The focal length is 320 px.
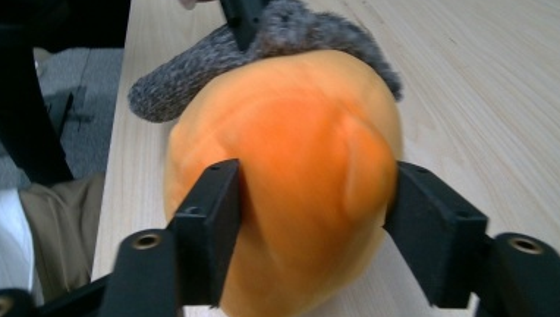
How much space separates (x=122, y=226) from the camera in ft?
0.684

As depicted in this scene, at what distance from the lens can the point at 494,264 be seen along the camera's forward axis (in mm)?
64

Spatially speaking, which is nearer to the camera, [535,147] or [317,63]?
[317,63]

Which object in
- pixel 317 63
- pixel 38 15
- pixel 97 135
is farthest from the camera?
pixel 97 135

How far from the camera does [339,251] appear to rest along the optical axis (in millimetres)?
110

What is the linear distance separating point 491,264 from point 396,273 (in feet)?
0.427

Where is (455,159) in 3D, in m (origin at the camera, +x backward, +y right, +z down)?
(-0.236, 0.131, 0.001)

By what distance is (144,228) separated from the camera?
0.207 m

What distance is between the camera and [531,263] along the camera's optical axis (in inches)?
2.33

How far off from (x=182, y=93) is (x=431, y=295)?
15.7 centimetres

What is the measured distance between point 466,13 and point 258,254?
16.15 inches

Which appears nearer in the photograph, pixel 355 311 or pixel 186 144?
pixel 186 144

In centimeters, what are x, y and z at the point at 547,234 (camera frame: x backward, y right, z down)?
(-19.7, 16.8, 4.7)

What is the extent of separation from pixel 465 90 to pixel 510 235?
260 mm

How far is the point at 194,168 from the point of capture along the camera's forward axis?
0.103 metres

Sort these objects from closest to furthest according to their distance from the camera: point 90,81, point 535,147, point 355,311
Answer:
point 355,311 → point 535,147 → point 90,81

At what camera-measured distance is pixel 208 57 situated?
16.7 cm

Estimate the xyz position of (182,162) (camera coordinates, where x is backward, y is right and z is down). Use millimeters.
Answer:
(-109, -33, 1)

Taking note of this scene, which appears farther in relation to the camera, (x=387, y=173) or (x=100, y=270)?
(x=100, y=270)

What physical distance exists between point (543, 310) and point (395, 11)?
400 mm

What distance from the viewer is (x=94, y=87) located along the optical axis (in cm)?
136.2

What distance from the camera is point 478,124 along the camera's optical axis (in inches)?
10.19

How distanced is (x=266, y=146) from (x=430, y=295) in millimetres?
57
